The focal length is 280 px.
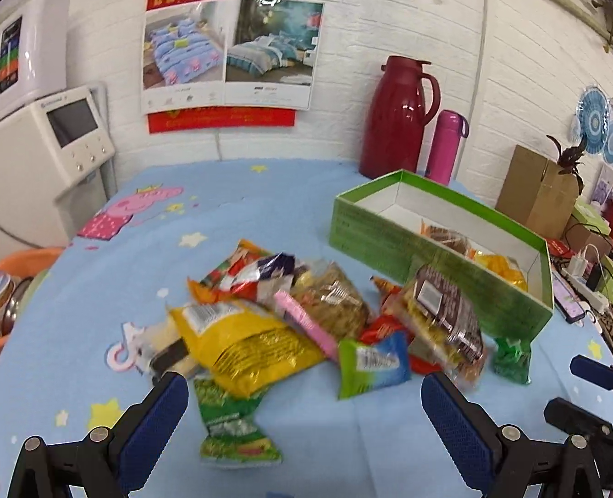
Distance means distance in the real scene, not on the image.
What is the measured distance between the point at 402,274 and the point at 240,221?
0.239m

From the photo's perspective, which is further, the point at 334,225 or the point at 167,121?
the point at 167,121

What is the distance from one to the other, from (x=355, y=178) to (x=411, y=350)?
46.1cm

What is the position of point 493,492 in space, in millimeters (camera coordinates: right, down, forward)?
(44, 53, 35)

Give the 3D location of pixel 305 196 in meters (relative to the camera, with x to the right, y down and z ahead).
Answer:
(-0.002, -0.095, 0.500)

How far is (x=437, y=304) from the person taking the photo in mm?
193

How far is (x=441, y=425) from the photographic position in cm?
8.0

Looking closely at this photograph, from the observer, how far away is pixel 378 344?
21.1 centimetres

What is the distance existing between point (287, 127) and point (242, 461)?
661 millimetres

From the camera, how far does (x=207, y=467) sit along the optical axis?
139 millimetres

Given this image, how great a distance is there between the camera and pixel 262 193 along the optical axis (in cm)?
49.9

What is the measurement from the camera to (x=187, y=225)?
39.5 centimetres

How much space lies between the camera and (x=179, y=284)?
0.943 feet

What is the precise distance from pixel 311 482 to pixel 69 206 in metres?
0.678

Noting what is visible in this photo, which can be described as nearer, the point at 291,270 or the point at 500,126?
the point at 291,270

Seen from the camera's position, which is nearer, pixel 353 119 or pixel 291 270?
pixel 291 270

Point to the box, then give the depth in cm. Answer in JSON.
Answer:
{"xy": [400, 245], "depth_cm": 29.4}

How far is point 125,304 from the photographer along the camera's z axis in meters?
0.255
